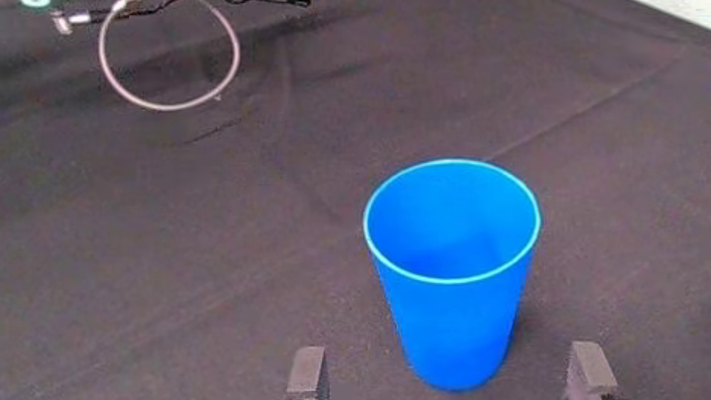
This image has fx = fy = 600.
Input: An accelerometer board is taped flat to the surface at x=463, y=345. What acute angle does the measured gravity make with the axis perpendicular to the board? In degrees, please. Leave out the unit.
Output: 83
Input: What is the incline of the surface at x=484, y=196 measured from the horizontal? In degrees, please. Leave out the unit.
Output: 84
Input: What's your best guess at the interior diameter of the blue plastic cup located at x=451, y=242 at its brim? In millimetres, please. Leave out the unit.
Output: 60
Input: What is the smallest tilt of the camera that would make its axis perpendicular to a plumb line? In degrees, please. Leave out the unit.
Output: 42
